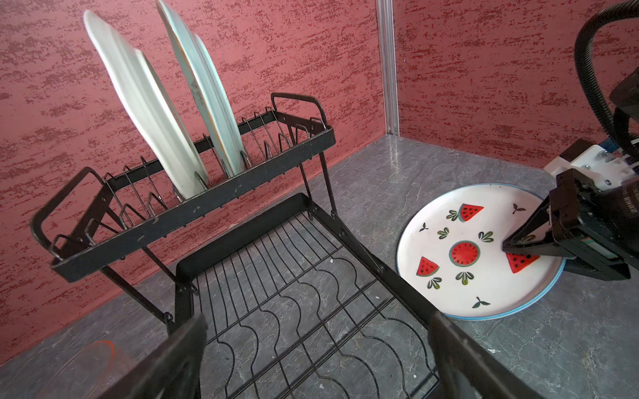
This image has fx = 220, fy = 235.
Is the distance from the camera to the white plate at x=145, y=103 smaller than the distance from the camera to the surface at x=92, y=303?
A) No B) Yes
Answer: B
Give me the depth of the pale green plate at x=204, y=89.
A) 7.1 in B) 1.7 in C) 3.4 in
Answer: A
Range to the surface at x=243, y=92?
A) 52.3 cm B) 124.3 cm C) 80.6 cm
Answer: A
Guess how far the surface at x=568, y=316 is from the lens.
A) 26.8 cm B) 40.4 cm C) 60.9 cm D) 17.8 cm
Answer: A
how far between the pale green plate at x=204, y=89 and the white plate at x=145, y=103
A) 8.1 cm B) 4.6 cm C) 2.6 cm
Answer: B
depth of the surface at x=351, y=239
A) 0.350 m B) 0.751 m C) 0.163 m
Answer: A
